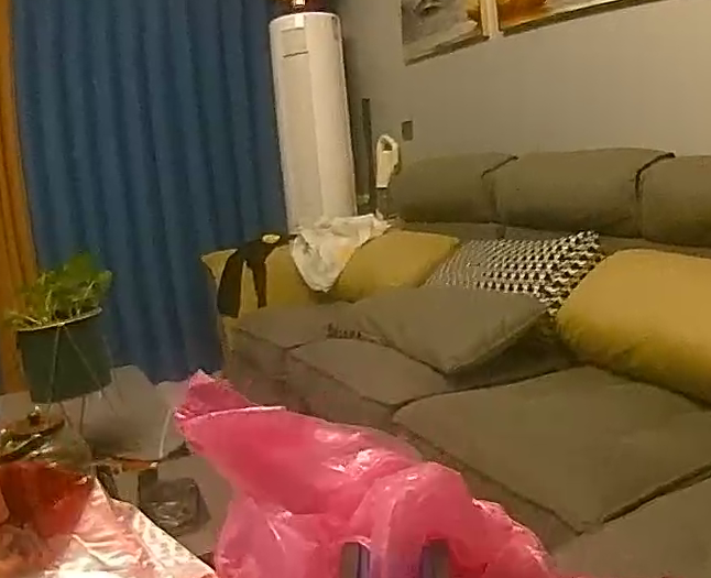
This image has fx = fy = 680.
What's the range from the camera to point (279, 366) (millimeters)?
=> About 2154 millimeters.
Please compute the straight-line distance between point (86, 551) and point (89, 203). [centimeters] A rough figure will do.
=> About 317 centimeters.
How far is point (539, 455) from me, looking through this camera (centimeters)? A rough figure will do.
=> About 113 centimeters.
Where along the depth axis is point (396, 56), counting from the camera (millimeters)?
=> About 3114 millimeters.
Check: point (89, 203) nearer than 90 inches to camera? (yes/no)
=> No.
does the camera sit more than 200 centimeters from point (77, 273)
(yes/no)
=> No.
